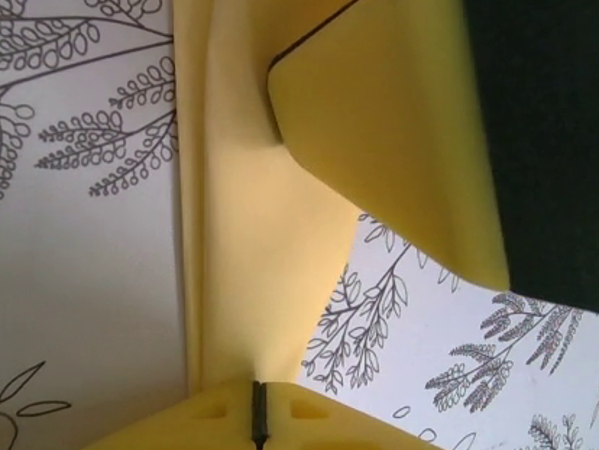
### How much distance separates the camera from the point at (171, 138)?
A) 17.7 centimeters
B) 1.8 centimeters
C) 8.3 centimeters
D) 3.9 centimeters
C

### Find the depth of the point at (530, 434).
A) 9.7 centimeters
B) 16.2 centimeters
B

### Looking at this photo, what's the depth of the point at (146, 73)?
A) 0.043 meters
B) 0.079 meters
B

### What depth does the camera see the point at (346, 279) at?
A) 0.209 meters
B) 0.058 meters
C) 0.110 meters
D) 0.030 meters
C

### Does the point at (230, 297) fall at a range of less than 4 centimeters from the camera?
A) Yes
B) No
B

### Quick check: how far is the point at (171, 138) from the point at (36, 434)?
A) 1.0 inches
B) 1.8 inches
B

